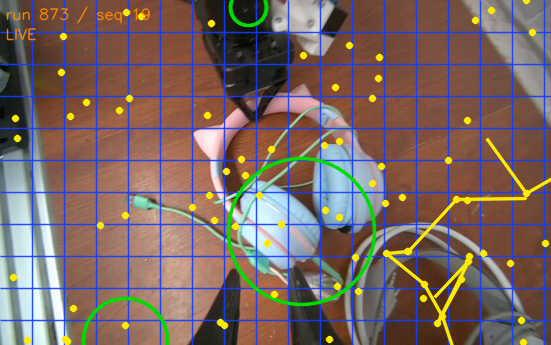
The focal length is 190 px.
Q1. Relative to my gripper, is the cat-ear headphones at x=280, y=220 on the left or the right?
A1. right

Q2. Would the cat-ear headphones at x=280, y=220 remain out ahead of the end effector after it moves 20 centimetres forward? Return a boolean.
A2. false

